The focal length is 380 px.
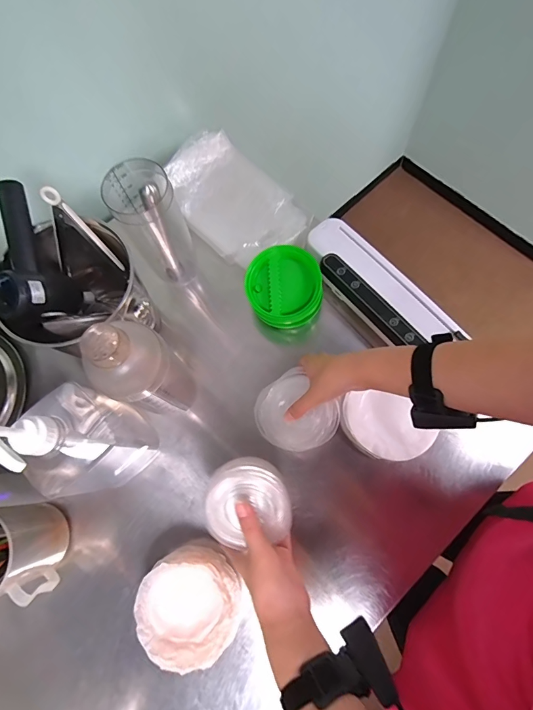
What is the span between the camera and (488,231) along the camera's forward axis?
59.39 inches

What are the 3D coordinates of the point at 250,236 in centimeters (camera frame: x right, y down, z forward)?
(-2.9, -21.5, 68.9)

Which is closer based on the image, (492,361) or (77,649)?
(492,361)

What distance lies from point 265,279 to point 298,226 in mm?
130

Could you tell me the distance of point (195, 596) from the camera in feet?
1.65

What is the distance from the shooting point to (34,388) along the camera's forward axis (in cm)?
64.8

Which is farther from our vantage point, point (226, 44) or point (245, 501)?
point (226, 44)

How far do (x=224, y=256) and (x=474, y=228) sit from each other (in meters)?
1.24

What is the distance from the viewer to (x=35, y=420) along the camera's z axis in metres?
0.40

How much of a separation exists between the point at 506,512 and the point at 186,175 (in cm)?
70.1

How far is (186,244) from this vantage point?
0.62 m

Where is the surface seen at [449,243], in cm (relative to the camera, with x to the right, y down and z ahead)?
(71.9, -44.0, 149.6)

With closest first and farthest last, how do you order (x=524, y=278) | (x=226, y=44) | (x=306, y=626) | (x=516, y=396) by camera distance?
(x=516, y=396)
(x=306, y=626)
(x=226, y=44)
(x=524, y=278)

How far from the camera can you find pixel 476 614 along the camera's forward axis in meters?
0.42

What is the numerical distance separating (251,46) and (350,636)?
1159 millimetres

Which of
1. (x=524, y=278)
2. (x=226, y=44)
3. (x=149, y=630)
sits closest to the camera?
(x=149, y=630)

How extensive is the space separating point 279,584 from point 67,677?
365 mm

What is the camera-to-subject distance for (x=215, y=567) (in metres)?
0.51

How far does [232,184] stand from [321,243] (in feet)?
0.70

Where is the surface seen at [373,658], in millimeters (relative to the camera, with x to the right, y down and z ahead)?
(105, 298, 373)

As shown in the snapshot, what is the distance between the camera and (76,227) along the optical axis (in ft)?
1.67

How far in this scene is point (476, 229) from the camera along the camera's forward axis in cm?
149.8
